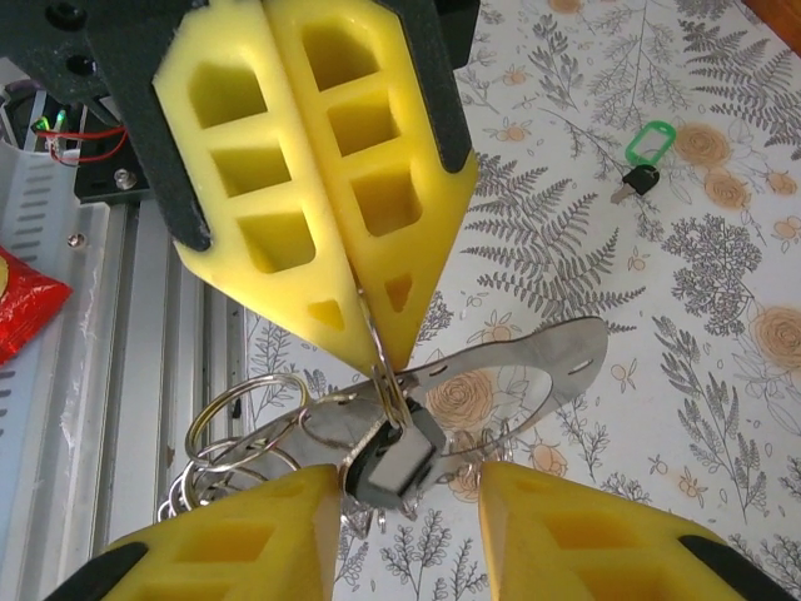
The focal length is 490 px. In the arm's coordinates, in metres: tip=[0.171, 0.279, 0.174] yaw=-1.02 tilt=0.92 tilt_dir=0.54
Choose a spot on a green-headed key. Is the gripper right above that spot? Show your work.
Green-headed key: pixel (648, 142)
Spot straight below the gripper: (403, 527)
Gap right in the picture ≈ 0.176 m
Gap up in the picture ≈ 0.242 m
Picture right, in the arm's axes = (cos(yaw), sin(yaw)) = (cos(-1.02), sin(-1.02)) = (0.523, -0.852)
Picture up, in the arm's axes = (-sin(yaw), cos(yaw)) = (0.852, 0.523)
Move = gap right * picture right + gap up * picture up = 0.176 * (0.523, -0.852) + 0.242 * (0.852, 0.523) = (0.298, -0.023) m
Goal = tip + move = (0.171, 0.279) + (0.298, -0.023) = (0.469, 0.256) m
Length of the move = sqrt(0.298^2 + (-0.023)^2) = 0.299 m
Lined up (within 0.02 m)? 0.299 >= 0.02, so no
